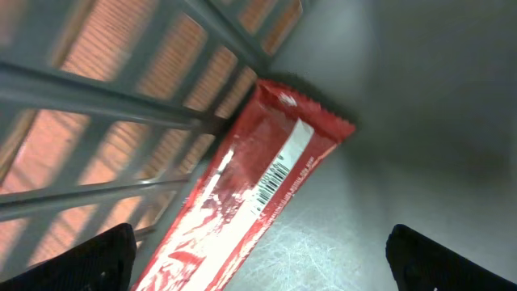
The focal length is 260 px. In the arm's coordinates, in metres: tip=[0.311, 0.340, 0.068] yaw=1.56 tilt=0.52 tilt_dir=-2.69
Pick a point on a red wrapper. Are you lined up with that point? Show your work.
Red wrapper: pixel (286, 133)
Where the gripper would land: (276, 214)
Error right in the image ≈ 0.005 m
Error up in the image ≈ 0.040 m
Image right, in the arm's axes = (cos(yaw), sin(yaw)) = (cos(1.56), sin(1.56)) = (0.011, 1.000)
Image up, in the arm's axes = (-sin(yaw), cos(yaw)) = (-1.000, 0.011)
Move = error right × image right + error up × image up = 0.005 × (0.011, 1.000) + 0.040 × (-1.000, 0.011) = (-0.040, 0.005) m
New position = tip + move = (0.311, 0.340) + (-0.040, 0.005) = (0.271, 0.345) m
Distance to move = √((-0.040)² + 0.005²) = 0.040 m
Lined up (within 0.02 m)? 0.040 ≥ 0.02, so no
